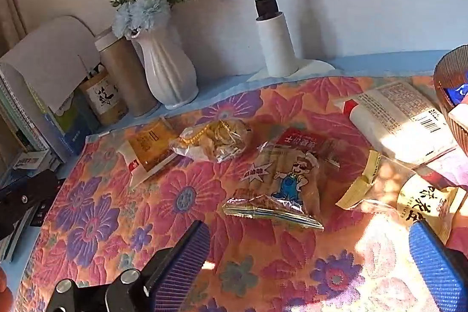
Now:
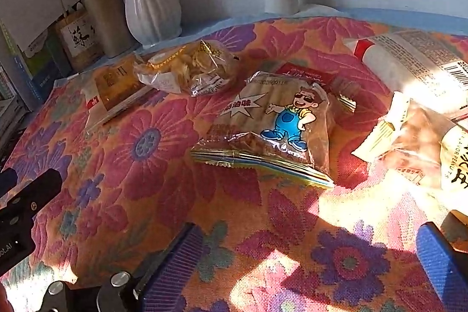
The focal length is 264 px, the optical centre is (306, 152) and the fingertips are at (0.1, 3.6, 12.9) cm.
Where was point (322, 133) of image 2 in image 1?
[314, 191]
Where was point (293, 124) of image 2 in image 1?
[293, 187]
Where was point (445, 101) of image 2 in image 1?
[413, 151]
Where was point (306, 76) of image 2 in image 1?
[303, 141]
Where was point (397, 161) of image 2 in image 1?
[368, 207]
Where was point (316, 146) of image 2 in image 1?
[310, 201]
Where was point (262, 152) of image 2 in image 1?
[273, 207]
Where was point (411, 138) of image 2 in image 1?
[379, 188]
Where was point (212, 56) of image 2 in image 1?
[230, 133]
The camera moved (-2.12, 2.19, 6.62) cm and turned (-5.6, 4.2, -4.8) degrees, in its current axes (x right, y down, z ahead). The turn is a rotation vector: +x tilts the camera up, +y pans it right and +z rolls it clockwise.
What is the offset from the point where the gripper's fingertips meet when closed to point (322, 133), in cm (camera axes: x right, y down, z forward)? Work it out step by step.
In image 1: (314, 191)
Lens distortion: small
Corrected for the turn = (314, 191) rotated by (5.6, -4.2, 4.8) degrees = (292, 165)
Shift in y = 165 − 133 = 32 px
Pixels from centre = 165 − 152 = 13 px
Depth = (focal length × move down − pixels from centre × move ahead) ÷ shift = (264 × 2.19 − 13 × 6.62) ÷ 32 = (578.16 − 86.06) ÷ 32 = 492.1 ÷ 32 = 15.4 cm
Right of the camera = (x − centre x) × depth ÷ focal length = (322 − 306) × 15.4 ÷ 264 = 0.9 cm
Down from the camera = (y − centre y) × depth ÷ focal length = (133 − 152) × 15.4 ÷ 264 = -1.1 cm
Offset = (right, down, depth) − fingertips = (0.9, -1.1, 15.4) − (0.1, 3.6, 12.9) = (0.8, -4.7, 2.5) cm
Between the fingers? no
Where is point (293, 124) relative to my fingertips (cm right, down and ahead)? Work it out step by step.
In image 1: (293, 187)
Lens distortion: small
Corrected for the turn = (293, 187) rotated by (5.6, -4.2, 4.8) degrees = (272, 159)
Shift in y = 159 − 124 = 35 px
Pixels from centre = 159 − 152 = 7 px
Depth = (focal length × move down − pixels from centre × move ahead) ÷ shift = (264 × 2.19 − 7 × 6.62) ÷ 35 = (578.16 − 46.34) ÷ 35 = 531.82 ÷ 35 = 15.2 cm
Right of the camera = (x − centre x) × depth ÷ focal length = (293 − 306) × 15.2 ÷ 264 = -0.7 cm
Down from the camera = (y − centre y) × depth ÷ focal length = (124 − 152) × 15.2 ÷ 264 = -1.6 cm
Offset = (right, down, depth) − fingertips = (-0.7, -1.6, 15.2) − (0.1, 3.6, 12.9) = (-0.8, -5.2, 2.3) cm
Between the fingers? no
